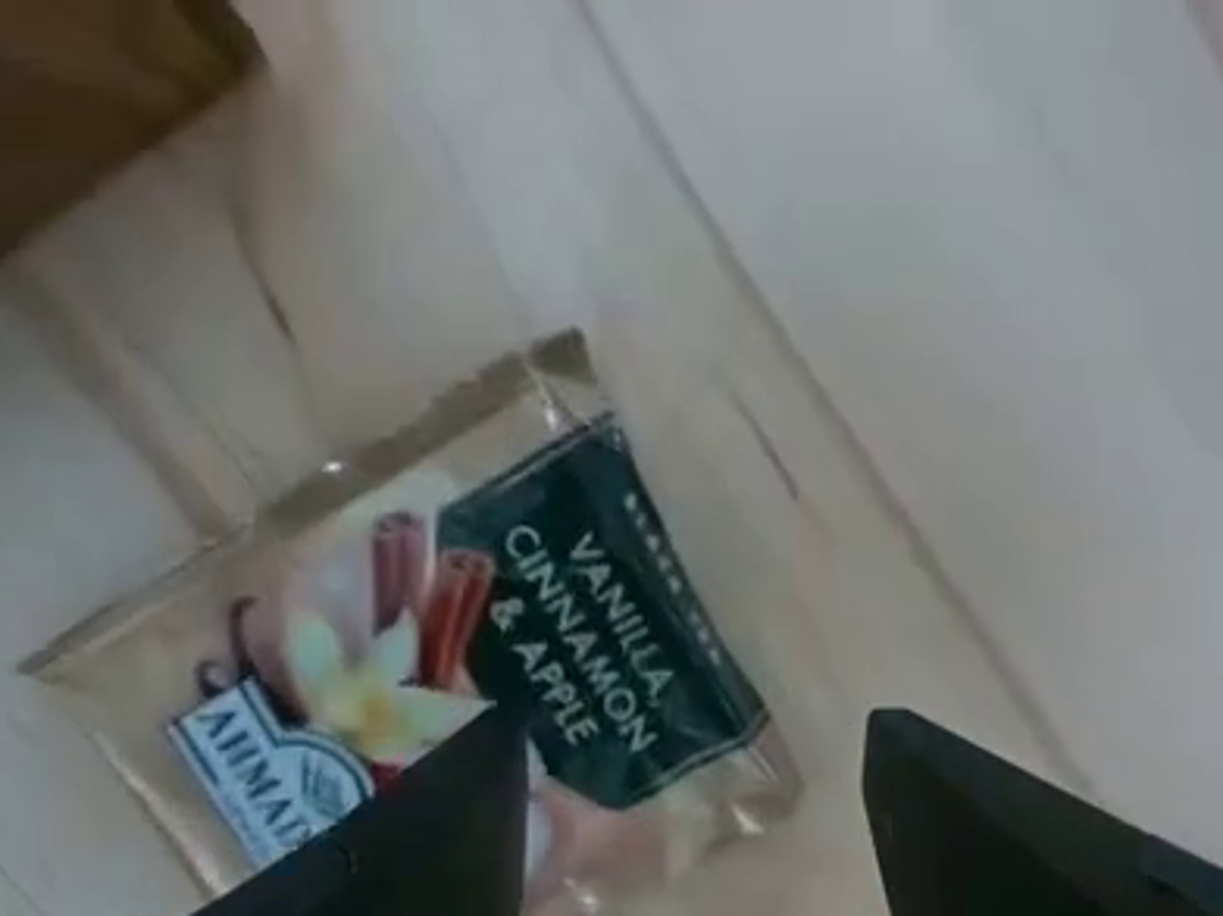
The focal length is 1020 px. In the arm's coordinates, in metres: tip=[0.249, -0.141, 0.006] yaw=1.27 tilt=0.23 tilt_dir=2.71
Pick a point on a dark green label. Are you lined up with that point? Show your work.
Dark green label: at (592, 620)
Where the gripper would land: (683, 701)
Offset right in the picture ≈ -0.011 m
Offset up in the picture ≈ 0.010 m
Picture right, in the arm's axes = (cos(yaw), sin(yaw)) = (cos(1.27), sin(1.27)) = (0.296, 0.955)
Picture up, in the arm's axes = (-sin(yaw), cos(yaw)) = (-0.955, 0.296)
Move = offset right × picture right + offset up × picture up = -0.011 × (0.296, 0.955) + 0.010 × (-0.955, 0.296) = (-0.013, -0.008) m
New position = tip + move = (0.249, -0.141) + (-0.013, -0.008) = (0.236, -0.149) m
Distance to move = √((-0.013)² + (-0.008)²) = 0.015 m
Lined up (within 0.02 m)? 0.015 < 0.02, so yes
